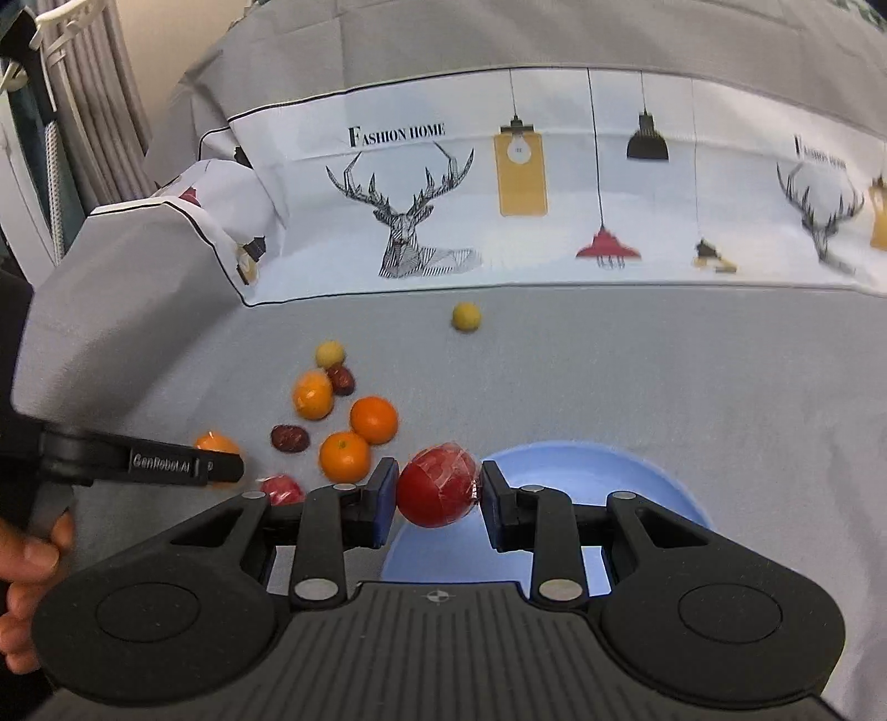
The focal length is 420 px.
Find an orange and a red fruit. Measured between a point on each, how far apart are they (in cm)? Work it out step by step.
Orange: at (374, 416), depth ≈ 30.3 cm
Red fruit: at (438, 484), depth ≈ 12.6 cm
Gap in the image plane ≈ 4.8 cm
Depth gap = 30.3 − 12.6 = 17.7 cm
Distance = √(gap in the image plane² + depth gap²) = √(4.8² + 17.7²) = 18.3 cm
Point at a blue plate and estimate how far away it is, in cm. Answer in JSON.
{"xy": [454, 554], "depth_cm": 23.6}
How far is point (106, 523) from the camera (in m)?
0.273
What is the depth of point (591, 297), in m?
0.404
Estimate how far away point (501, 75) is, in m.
0.415
